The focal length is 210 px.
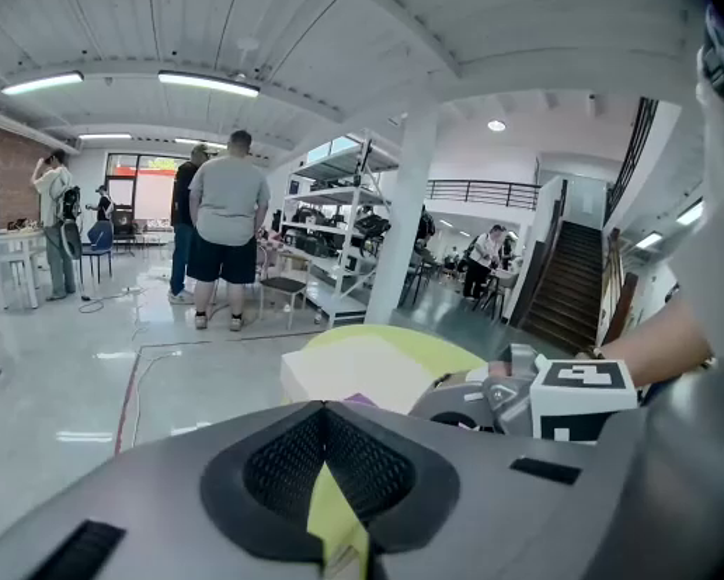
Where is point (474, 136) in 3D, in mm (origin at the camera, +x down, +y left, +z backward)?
(-5274, -4084, -6265)

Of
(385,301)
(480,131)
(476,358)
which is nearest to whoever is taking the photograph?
(476,358)

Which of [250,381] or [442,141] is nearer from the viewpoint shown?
[250,381]

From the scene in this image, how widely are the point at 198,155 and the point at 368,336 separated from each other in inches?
92.32

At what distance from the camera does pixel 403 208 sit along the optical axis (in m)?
2.09

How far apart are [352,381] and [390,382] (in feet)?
0.22

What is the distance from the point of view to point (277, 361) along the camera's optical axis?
1.47 meters

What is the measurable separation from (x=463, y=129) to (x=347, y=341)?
29.878ft

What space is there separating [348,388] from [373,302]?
6.933 ft

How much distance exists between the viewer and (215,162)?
47.77 inches

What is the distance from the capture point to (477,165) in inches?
260.20

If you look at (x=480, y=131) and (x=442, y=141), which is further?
(x=442, y=141)

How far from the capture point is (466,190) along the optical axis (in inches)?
285.00

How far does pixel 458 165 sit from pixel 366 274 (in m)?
7.33

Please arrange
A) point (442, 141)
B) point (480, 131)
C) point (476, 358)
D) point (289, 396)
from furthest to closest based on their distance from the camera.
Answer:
point (442, 141)
point (480, 131)
point (476, 358)
point (289, 396)

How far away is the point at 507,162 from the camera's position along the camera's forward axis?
19.623 feet

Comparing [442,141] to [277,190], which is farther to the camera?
[442,141]

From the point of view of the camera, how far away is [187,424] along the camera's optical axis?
28.50 inches

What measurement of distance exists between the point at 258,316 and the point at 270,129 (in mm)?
3909

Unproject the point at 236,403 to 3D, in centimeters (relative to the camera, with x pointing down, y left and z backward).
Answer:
(65.7, 70.0, -98.4)

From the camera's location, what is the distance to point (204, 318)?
1553 millimetres

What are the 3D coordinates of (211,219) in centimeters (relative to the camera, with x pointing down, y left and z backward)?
(-55.2, 112.4, -132.2)

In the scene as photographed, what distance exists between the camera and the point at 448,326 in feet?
7.55
